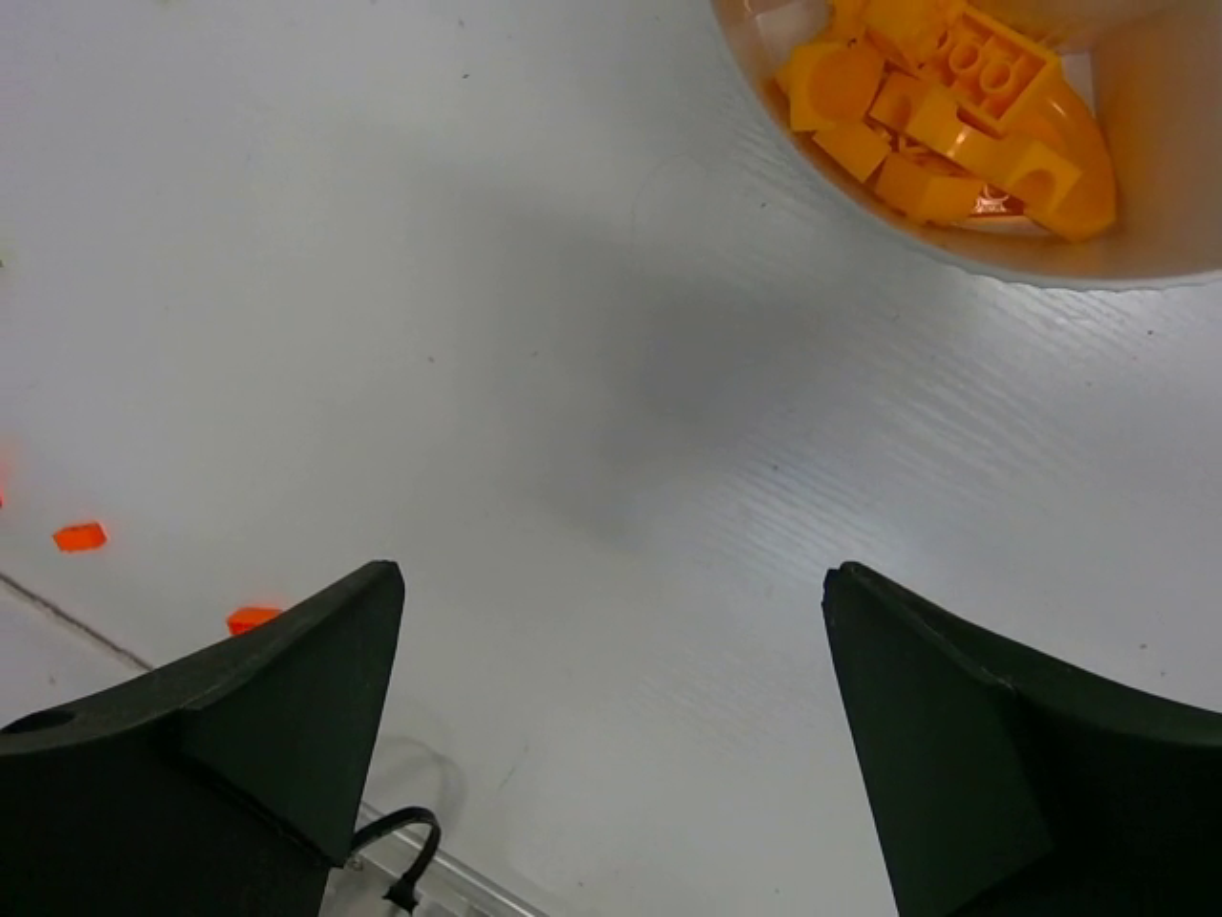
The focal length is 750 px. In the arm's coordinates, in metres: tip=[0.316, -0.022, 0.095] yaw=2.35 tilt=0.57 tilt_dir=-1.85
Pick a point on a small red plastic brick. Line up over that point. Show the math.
Small red plastic brick: at (86, 535)
Spot straight below the gripper: (714, 415)
Error right in the picture ≈ -0.297 m
Error up in the picture ≈ -0.085 m
Picture right, in the arm's axes = (cos(yaw), sin(yaw)) = (cos(2.35), sin(2.35)) = (-0.703, 0.711)
Picture up, in the arm's axes = (-sin(yaw), cos(yaw)) = (-0.711, -0.703)
Move = error right × picture right + error up × picture up = -0.297 × (-0.703, 0.711) + (-0.085) × (-0.711, -0.703) = (0.269, -0.151) m
Target = tip + move = (0.316, -0.022) + (0.269, -0.151) = (0.585, -0.173) m
Distance to move = √(0.269² + (-0.151)²) = 0.308 m
Lined up already (within 0.02 m)? 0.308 ≥ 0.02, so no
